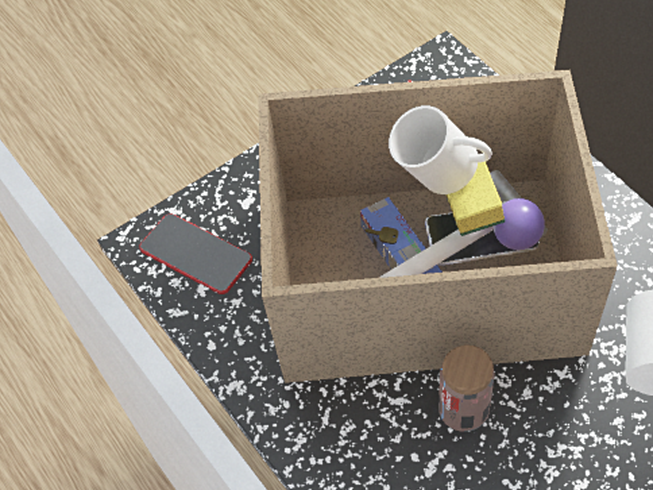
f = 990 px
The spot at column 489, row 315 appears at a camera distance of 1.17 m.
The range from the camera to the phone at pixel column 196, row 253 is 1.40 m.
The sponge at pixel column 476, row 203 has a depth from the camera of 1.23 m.
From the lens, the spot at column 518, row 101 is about 1.28 m away.
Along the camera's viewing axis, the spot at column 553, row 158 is 1.34 m out.
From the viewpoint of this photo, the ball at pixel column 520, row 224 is 1.24 m away.
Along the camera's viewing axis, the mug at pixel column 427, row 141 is 1.27 m out.
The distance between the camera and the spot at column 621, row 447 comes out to 1.20 m.
